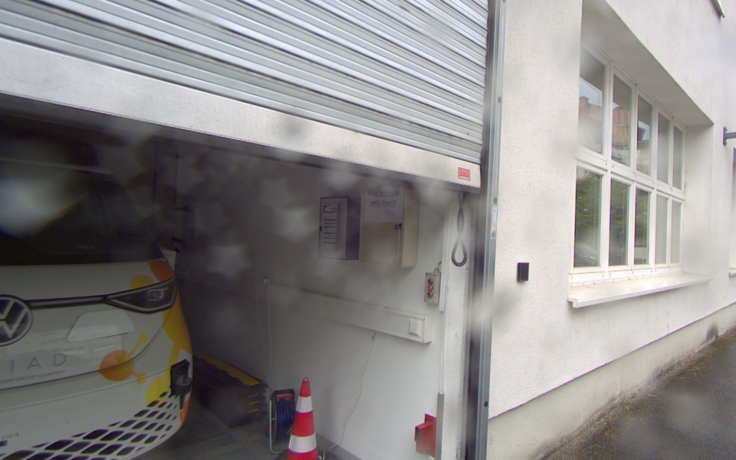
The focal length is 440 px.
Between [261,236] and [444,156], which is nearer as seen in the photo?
[444,156]

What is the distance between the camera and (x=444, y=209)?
90.0 inches

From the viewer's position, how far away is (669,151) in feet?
21.2

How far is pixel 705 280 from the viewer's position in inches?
243

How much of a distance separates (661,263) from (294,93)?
20.0 feet

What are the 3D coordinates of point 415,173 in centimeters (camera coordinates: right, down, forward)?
(19, -22, 175)

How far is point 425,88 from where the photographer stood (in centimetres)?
181

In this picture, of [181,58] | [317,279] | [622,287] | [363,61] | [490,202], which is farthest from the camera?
[622,287]

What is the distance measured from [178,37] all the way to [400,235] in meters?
1.50

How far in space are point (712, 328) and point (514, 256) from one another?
6.65 meters

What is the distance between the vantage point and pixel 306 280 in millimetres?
3109

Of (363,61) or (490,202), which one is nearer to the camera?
(363,61)

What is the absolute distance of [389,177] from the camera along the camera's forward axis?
187 cm

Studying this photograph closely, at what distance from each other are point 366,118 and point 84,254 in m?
1.94

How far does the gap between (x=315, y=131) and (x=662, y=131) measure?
634 centimetres

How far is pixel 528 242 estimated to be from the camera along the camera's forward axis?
8.31 feet

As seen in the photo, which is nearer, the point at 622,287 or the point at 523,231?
the point at 523,231

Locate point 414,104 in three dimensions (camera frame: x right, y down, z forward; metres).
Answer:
(0.20, -0.51, 1.87)

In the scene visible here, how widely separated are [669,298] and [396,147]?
4668 millimetres

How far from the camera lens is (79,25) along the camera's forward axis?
1.10 m

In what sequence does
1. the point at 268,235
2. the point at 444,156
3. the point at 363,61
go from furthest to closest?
1. the point at 268,235
2. the point at 444,156
3. the point at 363,61

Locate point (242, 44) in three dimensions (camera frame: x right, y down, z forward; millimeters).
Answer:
(-331, -475, 1205)

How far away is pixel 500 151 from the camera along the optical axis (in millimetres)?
2306
